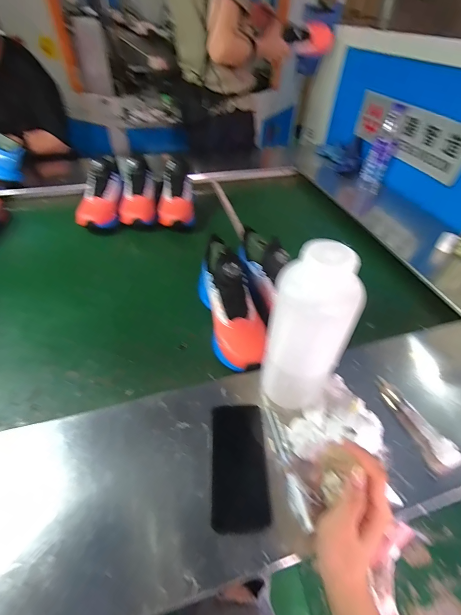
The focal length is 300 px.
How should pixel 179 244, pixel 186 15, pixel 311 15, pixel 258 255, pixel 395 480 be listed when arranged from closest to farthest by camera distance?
1. pixel 395 480
2. pixel 258 255
3. pixel 179 244
4. pixel 186 15
5. pixel 311 15

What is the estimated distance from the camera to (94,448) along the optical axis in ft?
1.314

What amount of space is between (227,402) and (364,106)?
3.669 feet

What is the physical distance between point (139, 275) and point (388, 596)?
3.165 feet

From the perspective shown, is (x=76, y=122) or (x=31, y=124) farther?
(x=76, y=122)

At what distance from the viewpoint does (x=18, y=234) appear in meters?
0.783

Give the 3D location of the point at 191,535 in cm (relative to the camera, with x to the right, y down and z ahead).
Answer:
(-4.4, 25.6, 33.4)

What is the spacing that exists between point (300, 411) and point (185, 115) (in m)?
1.313

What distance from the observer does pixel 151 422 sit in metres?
0.421

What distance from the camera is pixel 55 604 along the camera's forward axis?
29.8cm

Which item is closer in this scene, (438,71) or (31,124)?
(438,71)

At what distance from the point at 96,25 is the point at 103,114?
1.651ft

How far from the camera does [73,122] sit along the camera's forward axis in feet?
4.048

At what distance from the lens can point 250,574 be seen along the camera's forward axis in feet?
1.038

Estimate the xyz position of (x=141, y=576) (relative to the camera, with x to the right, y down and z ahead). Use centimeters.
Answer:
(-9.3, 28.2, 31.3)

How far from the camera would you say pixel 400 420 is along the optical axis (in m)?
0.438

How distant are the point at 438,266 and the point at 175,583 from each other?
2.804 feet

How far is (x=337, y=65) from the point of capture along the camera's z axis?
1137 mm

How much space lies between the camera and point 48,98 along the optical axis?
1.080 m

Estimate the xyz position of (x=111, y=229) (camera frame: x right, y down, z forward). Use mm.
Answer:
(-326, -214, 813)

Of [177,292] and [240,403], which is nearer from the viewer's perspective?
[240,403]

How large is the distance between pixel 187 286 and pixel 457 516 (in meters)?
1.127

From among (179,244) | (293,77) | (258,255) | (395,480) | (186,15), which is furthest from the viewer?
(293,77)
